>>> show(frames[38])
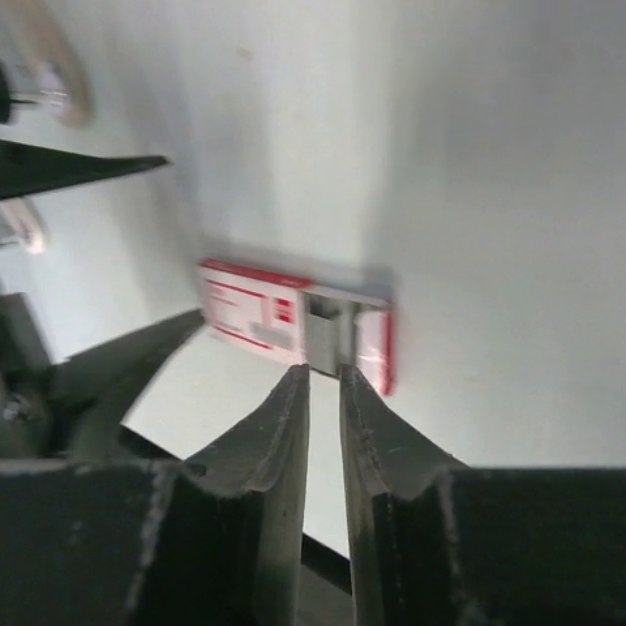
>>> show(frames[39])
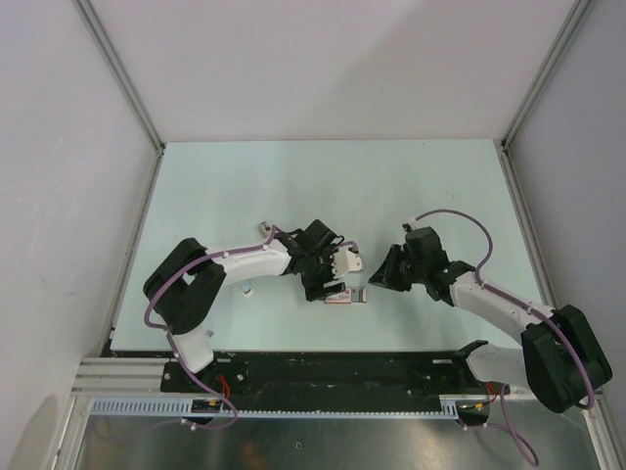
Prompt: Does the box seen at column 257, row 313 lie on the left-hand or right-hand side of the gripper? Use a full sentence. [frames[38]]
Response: To center on the box seen at column 257, row 313, the arm must translate left.

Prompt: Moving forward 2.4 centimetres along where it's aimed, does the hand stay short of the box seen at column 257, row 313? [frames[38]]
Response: Yes.

